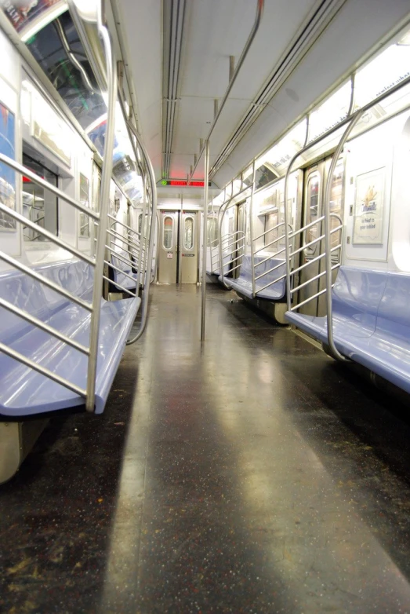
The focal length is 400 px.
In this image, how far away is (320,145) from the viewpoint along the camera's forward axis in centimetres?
484

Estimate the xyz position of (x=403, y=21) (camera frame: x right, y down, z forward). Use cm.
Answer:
(128, -183, 259)

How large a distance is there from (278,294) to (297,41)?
3.16 metres

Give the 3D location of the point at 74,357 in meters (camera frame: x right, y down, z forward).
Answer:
(-0.69, 0.27, 2.13)

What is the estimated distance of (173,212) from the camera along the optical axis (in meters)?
12.1

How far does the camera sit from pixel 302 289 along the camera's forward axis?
5762 millimetres

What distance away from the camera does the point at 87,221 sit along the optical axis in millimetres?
5176

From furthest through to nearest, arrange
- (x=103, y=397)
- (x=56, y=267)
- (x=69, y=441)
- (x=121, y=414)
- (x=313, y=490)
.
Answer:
(x=56, y=267) > (x=121, y=414) > (x=69, y=441) > (x=313, y=490) > (x=103, y=397)

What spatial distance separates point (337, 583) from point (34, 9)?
10.4ft

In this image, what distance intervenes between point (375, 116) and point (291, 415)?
2.65 meters

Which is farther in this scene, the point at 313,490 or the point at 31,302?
the point at 31,302

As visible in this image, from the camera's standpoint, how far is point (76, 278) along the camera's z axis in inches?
148

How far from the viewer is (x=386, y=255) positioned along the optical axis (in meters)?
3.38

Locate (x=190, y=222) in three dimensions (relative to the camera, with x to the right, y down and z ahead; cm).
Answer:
(-43, -255, 1220)

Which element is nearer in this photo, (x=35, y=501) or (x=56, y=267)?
(x=35, y=501)

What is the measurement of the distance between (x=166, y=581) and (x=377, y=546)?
0.76 metres

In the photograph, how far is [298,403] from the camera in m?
2.83

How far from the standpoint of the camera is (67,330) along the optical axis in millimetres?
2721

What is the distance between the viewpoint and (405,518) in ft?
5.25

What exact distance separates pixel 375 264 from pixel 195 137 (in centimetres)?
437

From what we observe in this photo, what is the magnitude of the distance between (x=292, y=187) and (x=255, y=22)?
3.64m

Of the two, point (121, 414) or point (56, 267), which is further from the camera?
point (56, 267)

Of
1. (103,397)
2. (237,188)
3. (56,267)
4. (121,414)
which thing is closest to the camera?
(103,397)
